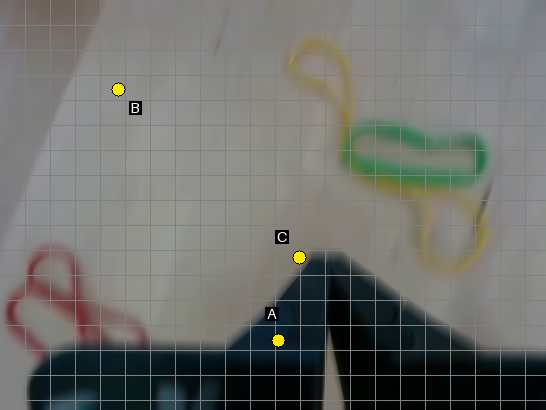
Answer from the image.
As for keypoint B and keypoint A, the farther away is keypoint B.
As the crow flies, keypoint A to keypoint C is thirteen centimetres.
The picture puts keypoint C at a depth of nineteen centimetres.
